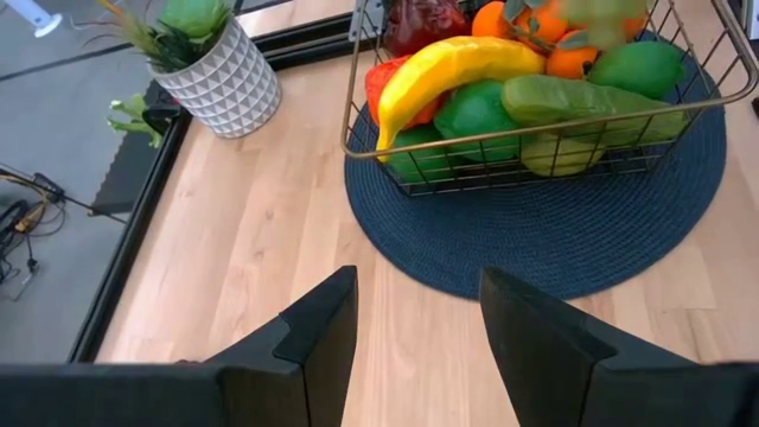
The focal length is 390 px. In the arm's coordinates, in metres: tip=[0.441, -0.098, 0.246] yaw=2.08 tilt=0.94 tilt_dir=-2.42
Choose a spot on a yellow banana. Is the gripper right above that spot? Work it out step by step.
Yellow banana: at (463, 59)
Where the gripper would land: (480, 395)
Error right in the image ≈ 0.026 m (measured in the arm's xy plane; from this camera angle, the point appears left of the landing spot)
Error up in the image ≈ 0.211 m
Image right, in the arm's axes = (cos(yaw), sin(yaw)) = (cos(2.08), sin(2.08)) = (-0.487, 0.873)
Image up, in the arm's axes = (-sin(yaw), cos(yaw)) = (-0.873, -0.487)
Move = error right × image right + error up × image up = 0.026 × (-0.487, 0.873) + 0.211 × (-0.873, -0.487) = (-0.197, -0.080) m
New position = tip + move = (0.441, -0.098) + (-0.197, -0.080) = (0.244, -0.178) m
Length of the move = √((-0.197)² + (-0.080)²) = 0.213 m
Lined up (within 0.02 m)? 0.213 ≥ 0.02, so no
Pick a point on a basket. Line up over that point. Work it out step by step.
Basket: at (446, 173)
Where the gripper would land: (480, 395)
Error right in the image ≈ -0.003 m
Error up in the image ≈ 0.180 m
Image right, in the arm's axes = (cos(yaw), sin(yaw)) = (cos(2.08), sin(2.08)) = (-0.487, 0.873)
Image up, in the arm's axes = (-sin(yaw), cos(yaw)) = (-0.873, -0.487)
Move = error right × image right + error up × image up = -0.003 × (-0.487, 0.873) + 0.180 × (-0.873, -0.487) = (-0.156, -0.090) m
New position = tip + move = (0.441, -0.098) + (-0.156, -0.090) = (0.285, -0.188) m
Length of the move = √((-0.156)² + (-0.090)²) = 0.180 m
Already lined up (within 0.02 m)? 0.180 ≥ 0.02, so no
